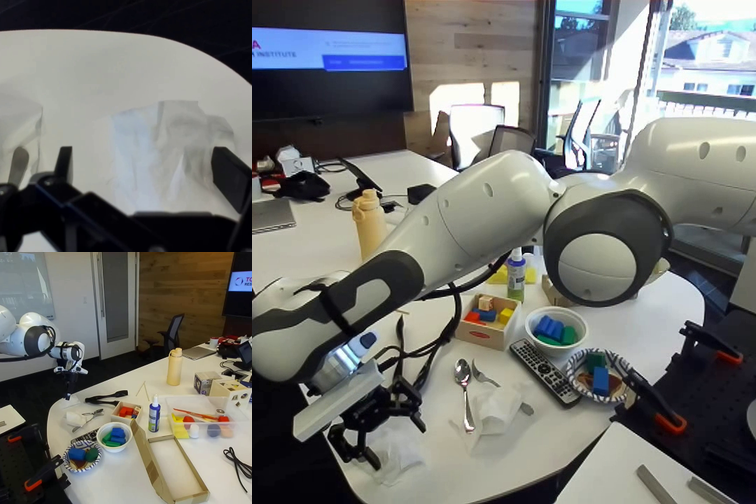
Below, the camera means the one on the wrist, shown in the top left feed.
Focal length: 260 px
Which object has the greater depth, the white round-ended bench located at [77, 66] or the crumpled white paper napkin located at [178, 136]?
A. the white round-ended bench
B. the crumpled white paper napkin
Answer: A.
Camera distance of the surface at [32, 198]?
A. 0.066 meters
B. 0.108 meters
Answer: B.
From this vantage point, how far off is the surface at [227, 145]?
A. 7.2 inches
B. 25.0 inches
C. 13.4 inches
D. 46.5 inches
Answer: A.
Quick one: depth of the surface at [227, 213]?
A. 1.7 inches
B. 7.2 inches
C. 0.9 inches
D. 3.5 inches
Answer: B.
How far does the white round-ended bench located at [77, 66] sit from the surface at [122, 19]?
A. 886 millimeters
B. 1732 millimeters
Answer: A.
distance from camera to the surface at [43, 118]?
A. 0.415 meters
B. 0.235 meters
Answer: B.
